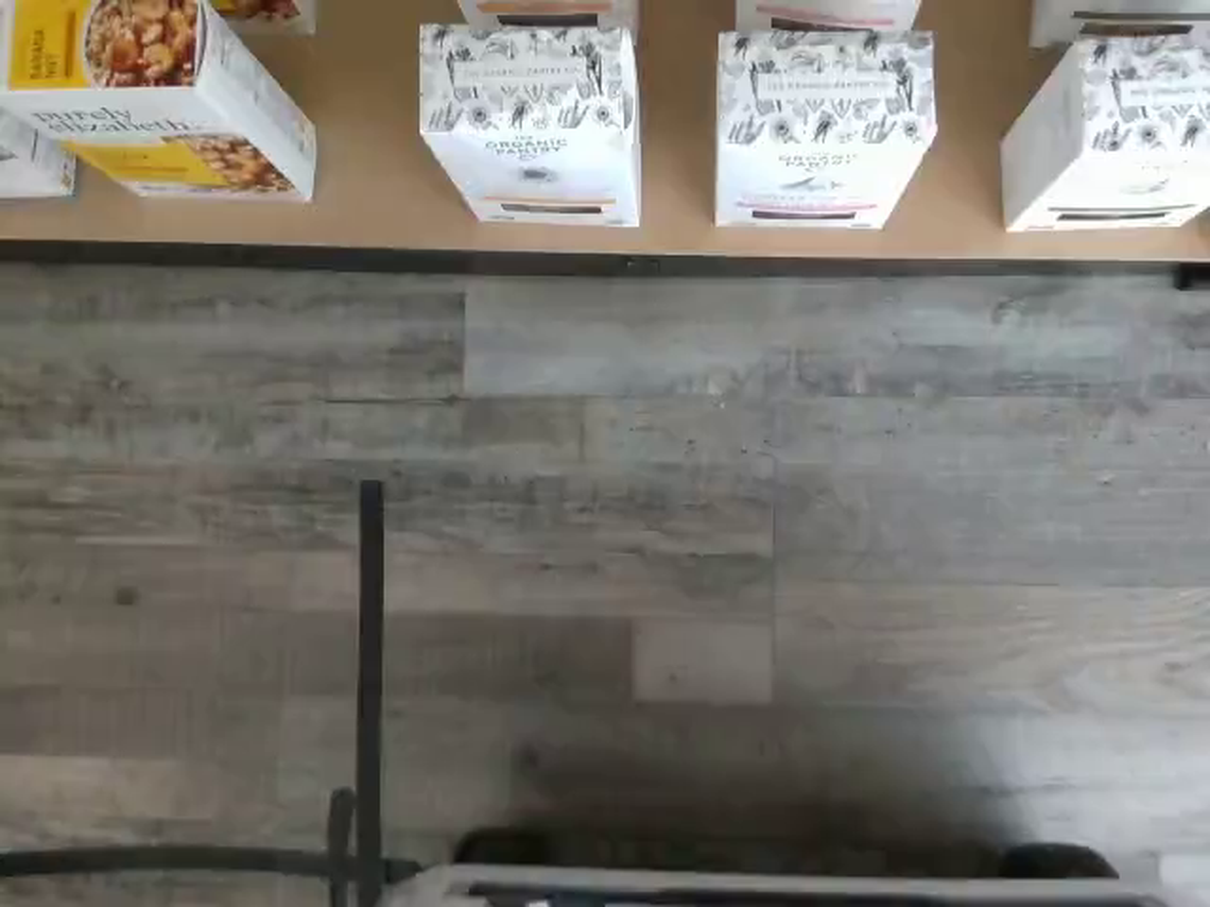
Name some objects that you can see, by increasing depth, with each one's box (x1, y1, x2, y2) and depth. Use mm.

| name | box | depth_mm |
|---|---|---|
| white patterned box | [1002, 36, 1210, 232] | 630 |
| white patterned box | [717, 30, 938, 229] | 645 |
| yellow and white box | [420, 25, 641, 227] | 655 |
| yellow and white box | [0, 0, 318, 200] | 663 |
| yellow and white box | [0, 111, 76, 198] | 807 |

